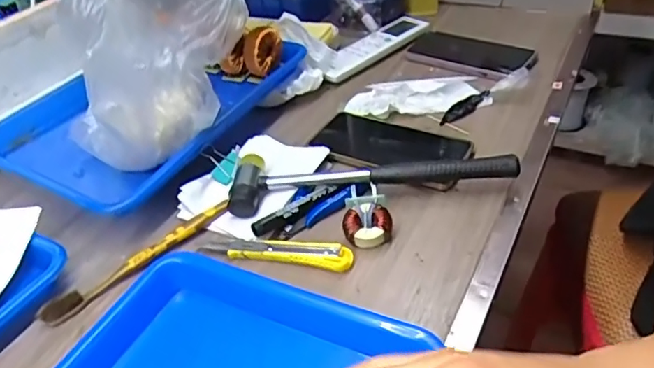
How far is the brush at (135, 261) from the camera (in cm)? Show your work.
Edge pixels: (41, 321), (226, 210)
Actual size across the line of sight: about 19.2 cm
Size in pixels = sqrt((226 - 41)^2 + (321 - 210)^2) = 216 px
Focal length: about 530 px
Distance = focal length * actual size / size in pixels = 530 * 19.2 / 216 = 47.1 cm
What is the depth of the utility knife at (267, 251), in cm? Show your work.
Edge pixels: (204, 244), (353, 264)
Actual size across the line of sight: about 13.2 cm
Size in pixels = sqrt((353 - 204)^2 + (264 - 244)^2) = 150 px
Distance = focal length * actual size / size in pixels = 530 * 13.2 / 150 = 46.6 cm
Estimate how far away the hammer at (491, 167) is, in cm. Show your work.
Edge pixels: (232, 185), (518, 176)
Actual size across the line of sight: about 27.6 cm
Size in pixels = sqrt((518 - 232)^2 + (185 - 176)^2) = 286 px
Distance = focal length * actual size / size in pixels = 530 * 27.6 / 286 = 51.1 cm
